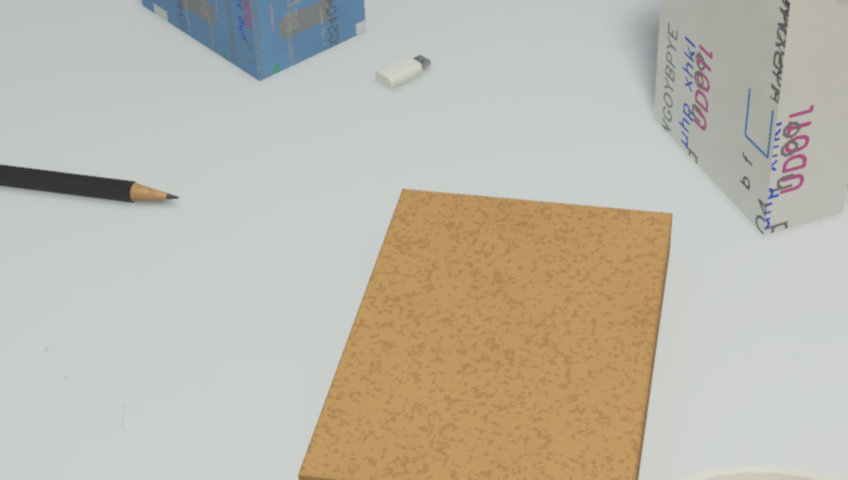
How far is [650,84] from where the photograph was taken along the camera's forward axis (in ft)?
2.314

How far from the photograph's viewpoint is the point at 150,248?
627 mm

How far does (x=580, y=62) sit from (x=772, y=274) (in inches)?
6.52

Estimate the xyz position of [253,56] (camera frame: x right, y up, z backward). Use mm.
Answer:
(-76, 82, -713)

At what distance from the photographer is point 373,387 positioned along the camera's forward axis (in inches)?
20.85

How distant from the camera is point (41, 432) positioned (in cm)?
54.8

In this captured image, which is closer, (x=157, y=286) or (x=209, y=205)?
(x=157, y=286)

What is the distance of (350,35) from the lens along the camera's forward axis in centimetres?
74.4

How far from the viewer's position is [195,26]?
0.743 meters

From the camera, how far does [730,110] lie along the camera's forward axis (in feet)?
2.019

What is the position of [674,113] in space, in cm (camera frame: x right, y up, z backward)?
(10.4, 5.3, -66.3)

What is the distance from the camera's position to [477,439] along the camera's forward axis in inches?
20.02

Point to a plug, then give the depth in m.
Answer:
(401, 71), 0.709 m

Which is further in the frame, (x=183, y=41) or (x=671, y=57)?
(x=183, y=41)

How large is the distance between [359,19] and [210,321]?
8.22 inches

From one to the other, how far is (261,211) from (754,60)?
0.203 metres

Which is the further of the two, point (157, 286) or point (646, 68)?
point (646, 68)

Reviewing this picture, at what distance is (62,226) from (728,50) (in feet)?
0.890
